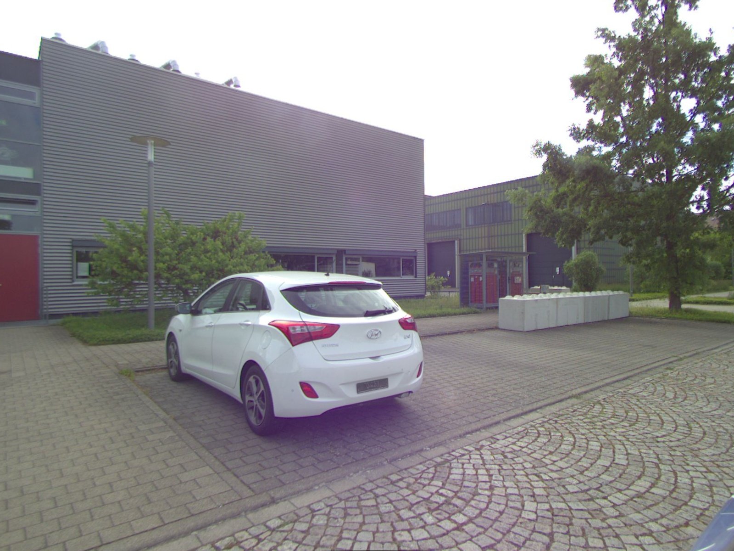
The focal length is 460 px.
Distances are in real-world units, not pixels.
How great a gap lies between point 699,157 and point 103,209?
18454 mm

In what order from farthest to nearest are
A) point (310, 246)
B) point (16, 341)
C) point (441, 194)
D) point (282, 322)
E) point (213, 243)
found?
1. point (441, 194)
2. point (310, 246)
3. point (213, 243)
4. point (16, 341)
5. point (282, 322)

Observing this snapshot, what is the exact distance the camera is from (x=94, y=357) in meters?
7.60

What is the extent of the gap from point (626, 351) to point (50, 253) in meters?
16.2

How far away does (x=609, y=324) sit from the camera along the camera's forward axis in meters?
12.7

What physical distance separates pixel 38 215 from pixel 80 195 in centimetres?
130

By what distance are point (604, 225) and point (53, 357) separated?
14955 millimetres

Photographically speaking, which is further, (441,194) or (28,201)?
(441,194)

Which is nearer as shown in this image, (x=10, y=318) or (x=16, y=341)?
(x=16, y=341)

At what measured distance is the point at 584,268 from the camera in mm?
28616

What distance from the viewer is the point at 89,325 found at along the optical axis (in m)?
10.8

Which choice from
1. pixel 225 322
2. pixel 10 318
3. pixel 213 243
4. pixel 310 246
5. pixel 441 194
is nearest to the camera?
pixel 225 322

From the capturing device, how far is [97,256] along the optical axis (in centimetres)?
1110

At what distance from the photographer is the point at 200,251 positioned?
12.7 meters

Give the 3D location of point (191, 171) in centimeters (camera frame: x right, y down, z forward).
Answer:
(-658, -375, 1724)

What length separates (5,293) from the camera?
1396 cm

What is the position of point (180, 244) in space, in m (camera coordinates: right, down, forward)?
(-5.66, -0.92, 13.99)

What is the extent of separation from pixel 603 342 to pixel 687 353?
5.09ft

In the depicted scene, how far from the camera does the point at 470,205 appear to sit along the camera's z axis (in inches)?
1873

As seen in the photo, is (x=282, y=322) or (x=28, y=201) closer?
(x=282, y=322)

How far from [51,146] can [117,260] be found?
6505 millimetres

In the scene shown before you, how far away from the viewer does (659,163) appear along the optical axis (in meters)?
13.5

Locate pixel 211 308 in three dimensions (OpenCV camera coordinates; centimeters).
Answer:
(-199, 40, 590)
